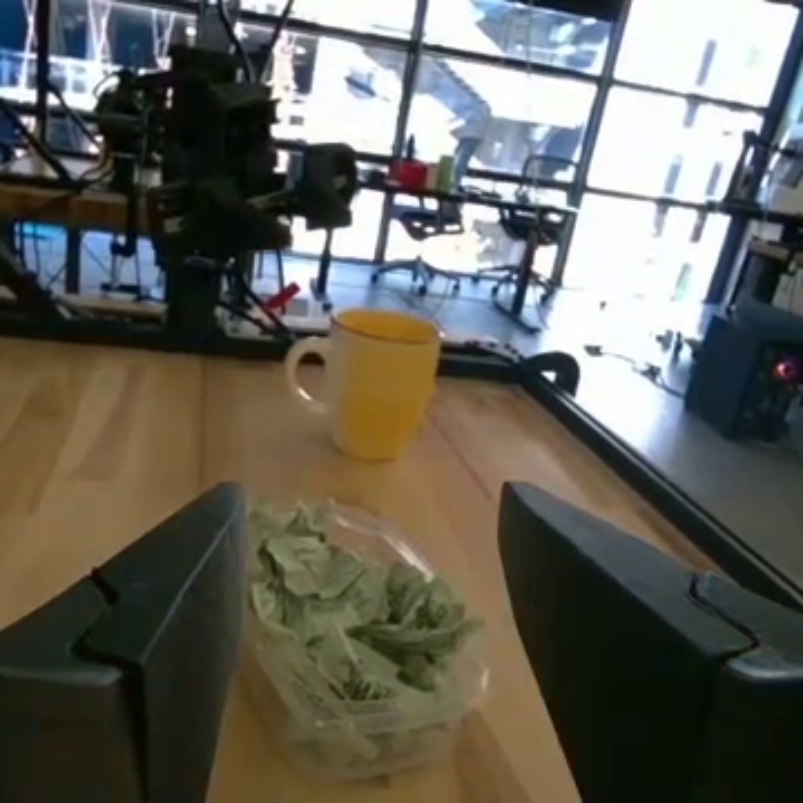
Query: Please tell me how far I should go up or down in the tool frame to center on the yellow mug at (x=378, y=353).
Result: Down: 9.7 centimetres
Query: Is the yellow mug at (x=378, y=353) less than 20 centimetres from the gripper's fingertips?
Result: No
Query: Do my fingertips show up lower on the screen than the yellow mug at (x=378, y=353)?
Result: Yes
